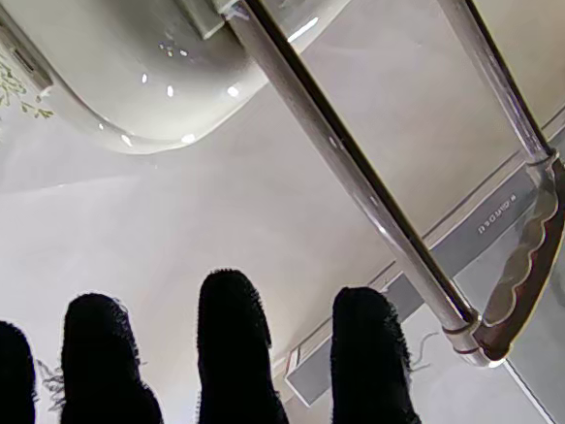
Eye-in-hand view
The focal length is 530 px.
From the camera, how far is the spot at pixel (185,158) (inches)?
19.0in
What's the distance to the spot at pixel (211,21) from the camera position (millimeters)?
183mm
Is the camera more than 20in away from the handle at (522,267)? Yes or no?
No
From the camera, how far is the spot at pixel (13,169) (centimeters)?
43.2cm
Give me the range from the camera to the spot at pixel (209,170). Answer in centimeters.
49.2cm
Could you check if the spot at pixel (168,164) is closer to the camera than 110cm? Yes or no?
Yes
